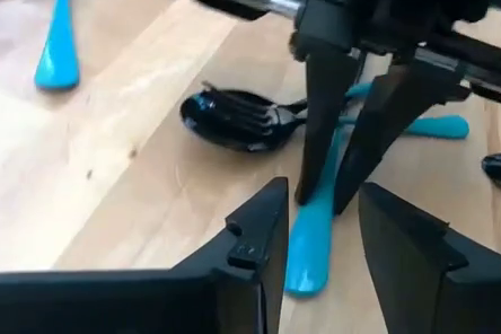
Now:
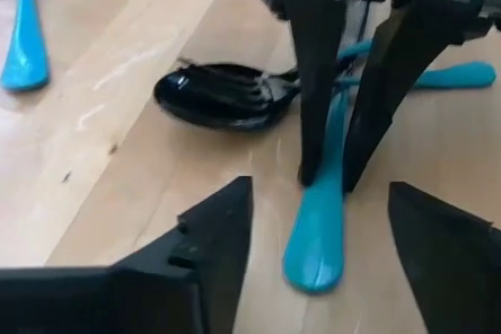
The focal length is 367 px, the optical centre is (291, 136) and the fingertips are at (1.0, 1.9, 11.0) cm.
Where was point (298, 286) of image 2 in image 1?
[290, 291]
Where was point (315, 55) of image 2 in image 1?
[325, 98]
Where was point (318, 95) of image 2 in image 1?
[323, 131]
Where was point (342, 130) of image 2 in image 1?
[335, 161]
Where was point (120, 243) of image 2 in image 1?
[133, 241]
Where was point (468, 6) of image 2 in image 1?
[453, 74]
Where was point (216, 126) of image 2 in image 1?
[227, 145]
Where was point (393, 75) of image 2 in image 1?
[388, 121]
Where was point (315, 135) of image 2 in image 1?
[315, 164]
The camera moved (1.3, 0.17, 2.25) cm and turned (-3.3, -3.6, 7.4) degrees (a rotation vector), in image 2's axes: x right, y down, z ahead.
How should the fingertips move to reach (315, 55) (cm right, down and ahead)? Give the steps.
In image 1: (325, 98)
Lens distortion: small
With the camera's turn undone = (325, 98) rotated by (3.3, 3.6, -7.4) degrees = (342, 71)
Parallax in x = 342 - 315 = 27 px
Pixels from centre = 342 - 291 = 51 px
Depth = (focal length * move right - pixels from centre * move ahead) / parallax = (367 * 1.3 - 51 * 2.25) / 27 = (477.1 - 114.75) / 27 = 362.35 / 27 = 13.4 cm
Right of the camera = (x - centre x) * depth / focal length = (315 - 291) * 13.4 / 367 = 0.9 cm
Down from the camera = (y - centre y) * depth / focal length = (55 - 136) * 13.4 / 367 = -3.0 cm
Offset = (right, down, depth) - fingertips = (0.9, -3.0, 13.4) - (1.0, 1.9, 11.0) = (-0.1, -4.9, 2.4) cm
Would the fingertips close on that exact spot? no
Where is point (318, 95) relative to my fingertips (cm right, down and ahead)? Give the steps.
In image 1: (323, 131)
Lens distortion: small
With the camera's turn undone = (323, 131) rotated by (3.3, 3.6, -7.4) degrees = (344, 104)
Parallax in x = 344 - 318 = 26 px
Pixels from centre = 344 - 291 = 53 px
Depth = (focal length * move right - pixels from centre * move ahead) / parallax = (367 * 1.3 - 53 * 2.25) / 26 = (477.1 - 119.25) / 26 = 357.85 / 26 = 13.8 cm
Right of the camera = (x - centre x) * depth / focal length = (318 - 291) * 13.8 / 367 = 1.0 cm
Down from the camera = (y - centre y) * depth / focal length = (95 - 136) * 13.8 / 367 = -1.5 cm
Offset = (right, down, depth) - fingertips = (1.0, -1.5, 13.8) - (1.0, 1.9, 11.0) = (0.0, -3.4, 2.8) cm
Would the fingertips close on that exact spot? no
